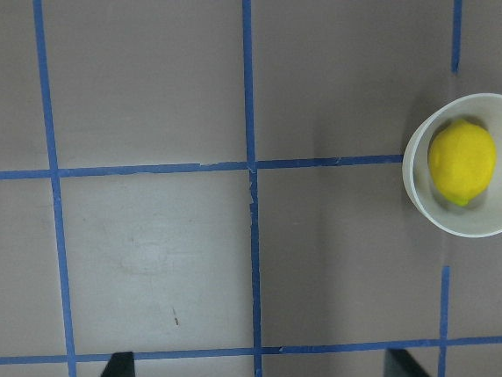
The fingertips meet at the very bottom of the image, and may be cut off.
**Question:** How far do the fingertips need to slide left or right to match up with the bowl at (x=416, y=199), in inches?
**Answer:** Estimate: 7.5 inches to the right.

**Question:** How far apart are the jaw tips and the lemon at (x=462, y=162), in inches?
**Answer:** I estimate 15.2 inches.

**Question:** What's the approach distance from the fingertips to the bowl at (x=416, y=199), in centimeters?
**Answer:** About 28.3 centimeters, forward only.

